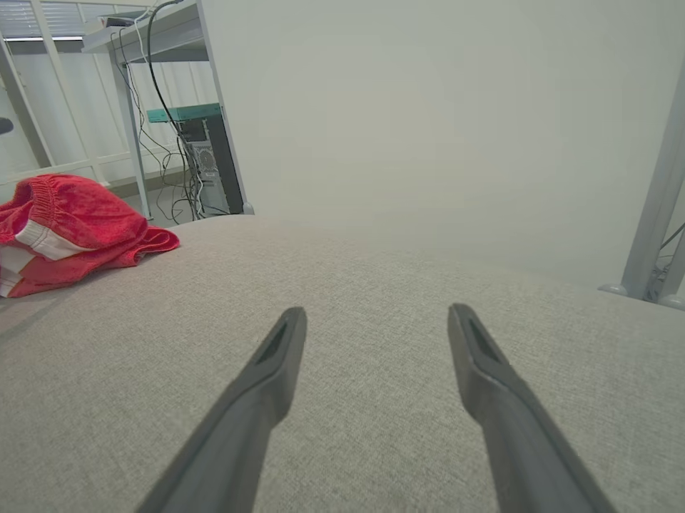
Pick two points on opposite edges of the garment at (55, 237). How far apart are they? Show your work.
True span ~ 10.0 cm
Edge pixels: (38, 176), (69, 285)
Apparent span = sqrt((69 - 38)**2 + (285 - 176)**2) = 113 px
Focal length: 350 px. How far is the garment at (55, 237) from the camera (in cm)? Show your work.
Distance from the camera = focal length * true span / apparent span = 350 * 10.0 / 113 = 31.0 cm
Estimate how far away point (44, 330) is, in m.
0.264
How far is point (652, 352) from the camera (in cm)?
19.4
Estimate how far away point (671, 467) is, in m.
0.133
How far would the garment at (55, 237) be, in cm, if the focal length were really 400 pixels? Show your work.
Distance from the camera = focal length * true span / apparent span = 400 * 10.0 / 113 = 35.4 cm
